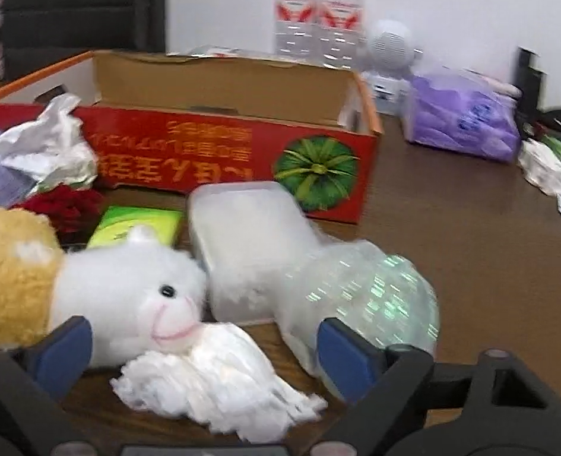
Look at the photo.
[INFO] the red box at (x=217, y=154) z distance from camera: 0.31 m
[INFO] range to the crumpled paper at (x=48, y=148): 0.28 m
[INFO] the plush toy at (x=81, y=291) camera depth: 0.16 m
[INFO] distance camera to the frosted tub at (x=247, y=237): 0.23 m
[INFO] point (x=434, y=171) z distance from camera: 0.44 m
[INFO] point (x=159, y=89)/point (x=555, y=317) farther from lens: Point (x=159, y=89)
